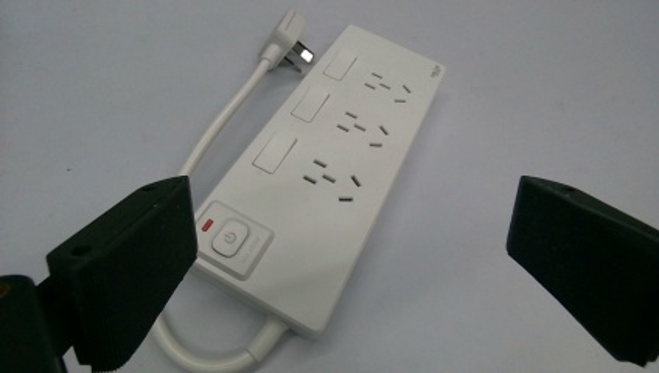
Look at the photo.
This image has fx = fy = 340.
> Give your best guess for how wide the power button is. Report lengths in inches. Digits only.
0.5
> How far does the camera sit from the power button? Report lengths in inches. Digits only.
6.6
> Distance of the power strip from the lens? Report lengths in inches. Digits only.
7.8
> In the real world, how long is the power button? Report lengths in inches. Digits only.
0.7
